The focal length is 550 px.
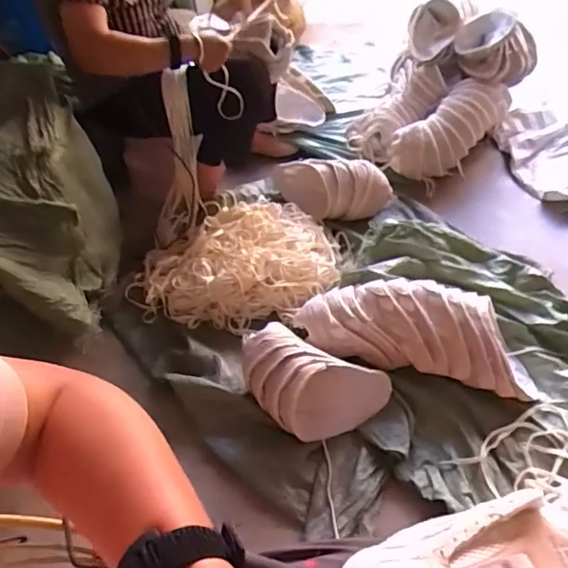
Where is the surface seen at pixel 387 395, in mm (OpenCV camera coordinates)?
(195, 211, 1035)

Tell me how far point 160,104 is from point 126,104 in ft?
0.29

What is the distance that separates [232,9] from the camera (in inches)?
76.12

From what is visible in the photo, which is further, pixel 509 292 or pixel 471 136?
pixel 471 136

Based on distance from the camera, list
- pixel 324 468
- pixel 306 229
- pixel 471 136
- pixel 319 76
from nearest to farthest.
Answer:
pixel 324 468
pixel 306 229
pixel 471 136
pixel 319 76

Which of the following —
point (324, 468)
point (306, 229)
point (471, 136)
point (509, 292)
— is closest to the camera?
point (324, 468)

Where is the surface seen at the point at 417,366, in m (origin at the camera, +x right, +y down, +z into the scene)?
(0.263, 0.163, 1.077)

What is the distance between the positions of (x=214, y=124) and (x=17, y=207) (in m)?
0.55

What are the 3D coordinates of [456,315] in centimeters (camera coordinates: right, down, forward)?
(32.3, 5.9, 102.7)

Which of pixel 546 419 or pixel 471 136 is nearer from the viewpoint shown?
pixel 546 419

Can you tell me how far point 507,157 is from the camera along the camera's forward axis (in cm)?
163.0

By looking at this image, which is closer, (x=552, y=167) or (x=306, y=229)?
(x=306, y=229)

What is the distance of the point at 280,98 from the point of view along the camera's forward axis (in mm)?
1632

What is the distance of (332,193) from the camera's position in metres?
1.41

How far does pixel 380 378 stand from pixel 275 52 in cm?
79.7

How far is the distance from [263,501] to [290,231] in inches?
23.93

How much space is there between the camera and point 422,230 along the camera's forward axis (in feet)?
4.18

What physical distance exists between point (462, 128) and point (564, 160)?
348 millimetres

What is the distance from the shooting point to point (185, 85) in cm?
119.4

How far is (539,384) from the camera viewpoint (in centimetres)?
107.5

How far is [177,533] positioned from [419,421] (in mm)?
816

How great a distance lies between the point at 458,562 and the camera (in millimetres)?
429

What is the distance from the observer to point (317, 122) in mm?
1701
